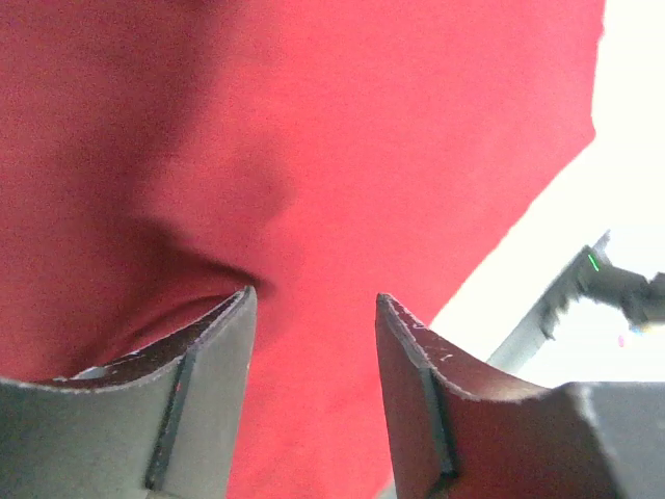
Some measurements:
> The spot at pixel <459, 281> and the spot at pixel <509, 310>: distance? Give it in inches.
About 5.3in, straight-line.
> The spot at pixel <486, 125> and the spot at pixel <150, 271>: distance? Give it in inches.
About 9.8in, straight-line.
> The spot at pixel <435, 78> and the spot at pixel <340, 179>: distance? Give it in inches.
About 3.6in, straight-line.
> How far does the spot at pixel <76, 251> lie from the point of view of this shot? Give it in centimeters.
13.7cm, roughly.
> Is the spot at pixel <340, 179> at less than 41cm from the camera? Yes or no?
Yes
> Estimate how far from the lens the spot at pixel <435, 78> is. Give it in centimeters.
I'd estimate 24.1cm.
